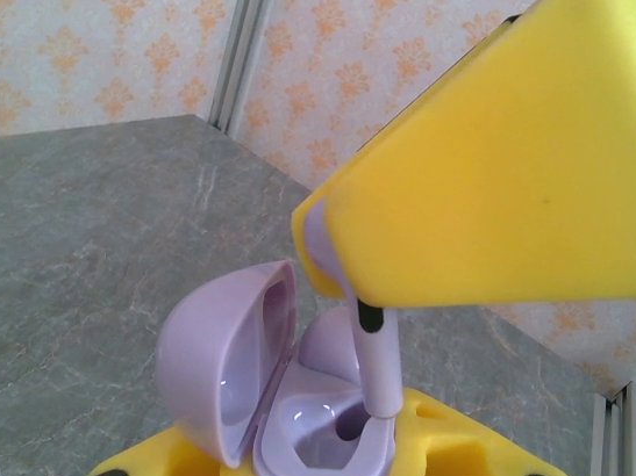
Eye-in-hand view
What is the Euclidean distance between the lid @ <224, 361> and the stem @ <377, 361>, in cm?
2.1 centimeters

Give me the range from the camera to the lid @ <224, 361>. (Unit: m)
0.058 meters

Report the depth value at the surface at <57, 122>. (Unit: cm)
57.8 centimeters

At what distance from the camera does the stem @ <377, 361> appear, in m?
0.063 meters

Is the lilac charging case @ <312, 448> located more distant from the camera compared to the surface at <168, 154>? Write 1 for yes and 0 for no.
0

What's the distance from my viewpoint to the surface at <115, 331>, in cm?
36.5 centimeters

